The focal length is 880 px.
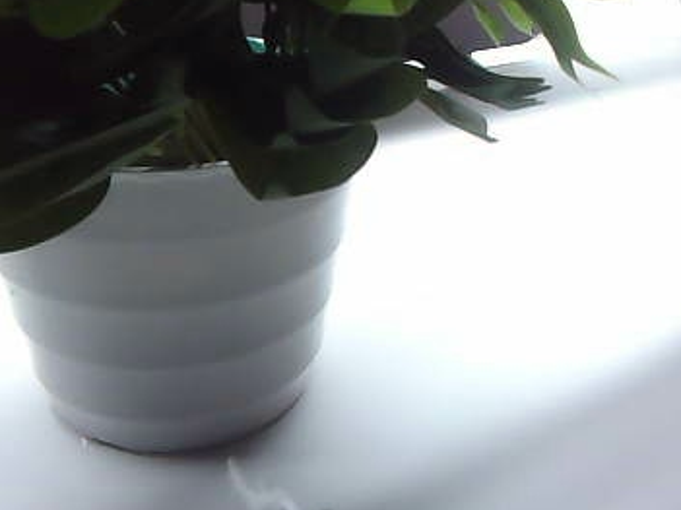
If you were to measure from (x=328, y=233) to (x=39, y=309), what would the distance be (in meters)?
0.108

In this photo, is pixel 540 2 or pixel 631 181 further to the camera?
pixel 631 181

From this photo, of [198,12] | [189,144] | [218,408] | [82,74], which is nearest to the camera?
[198,12]

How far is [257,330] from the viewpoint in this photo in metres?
0.335

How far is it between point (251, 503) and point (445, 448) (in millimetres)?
81

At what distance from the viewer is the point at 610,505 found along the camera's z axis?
0.339 metres

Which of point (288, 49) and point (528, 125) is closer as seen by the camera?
point (288, 49)

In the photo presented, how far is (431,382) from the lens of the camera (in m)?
0.404

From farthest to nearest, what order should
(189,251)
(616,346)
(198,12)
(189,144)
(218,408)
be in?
(616,346) > (218,408) > (189,251) > (189,144) > (198,12)

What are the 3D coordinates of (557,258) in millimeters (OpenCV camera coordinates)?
(126, 2, 505)

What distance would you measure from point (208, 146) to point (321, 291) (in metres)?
0.100

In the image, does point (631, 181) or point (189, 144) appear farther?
point (631, 181)

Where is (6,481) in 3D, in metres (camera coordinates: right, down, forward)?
(-0.127, 0.086, 0.353)

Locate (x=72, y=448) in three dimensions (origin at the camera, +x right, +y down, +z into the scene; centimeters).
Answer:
(-10.7, 7.7, 36.8)

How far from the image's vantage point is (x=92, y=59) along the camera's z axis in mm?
223

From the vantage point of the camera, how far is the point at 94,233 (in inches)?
11.54

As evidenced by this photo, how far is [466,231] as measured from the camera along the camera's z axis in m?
0.535

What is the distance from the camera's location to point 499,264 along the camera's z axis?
498 millimetres

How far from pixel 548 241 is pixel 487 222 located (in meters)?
0.041

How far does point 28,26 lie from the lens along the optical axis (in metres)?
0.210

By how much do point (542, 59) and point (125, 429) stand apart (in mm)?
632

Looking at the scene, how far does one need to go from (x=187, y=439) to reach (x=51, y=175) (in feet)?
0.589

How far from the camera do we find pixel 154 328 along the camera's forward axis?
0.319m
